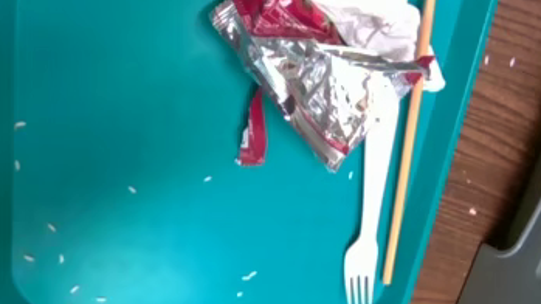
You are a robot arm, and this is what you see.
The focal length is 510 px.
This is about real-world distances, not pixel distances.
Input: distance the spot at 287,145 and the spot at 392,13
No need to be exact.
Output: The distance separating the spot at 287,145 and the spot at 392,13 is roughly 0.10 m.
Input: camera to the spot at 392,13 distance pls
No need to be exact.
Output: The spot at 392,13 is at a depth of 0.31 m.
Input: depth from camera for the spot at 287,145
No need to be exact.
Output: The camera sees the spot at 287,145 at a depth of 0.34 m.
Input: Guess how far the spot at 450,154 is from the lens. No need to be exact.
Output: From where the picture was taken, the spot at 450,154 is about 0.36 m away.
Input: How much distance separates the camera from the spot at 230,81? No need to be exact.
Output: The z-distance from the camera to the spot at 230,81 is 0.32 m.
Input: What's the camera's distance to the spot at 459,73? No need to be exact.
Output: The spot at 459,73 sits 0.35 m from the camera.
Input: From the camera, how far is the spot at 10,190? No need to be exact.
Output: The distance from the camera to the spot at 10,190 comes out to 0.30 m.
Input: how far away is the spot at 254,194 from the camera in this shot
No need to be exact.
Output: Looking through the camera, the spot at 254,194 is about 0.34 m away.
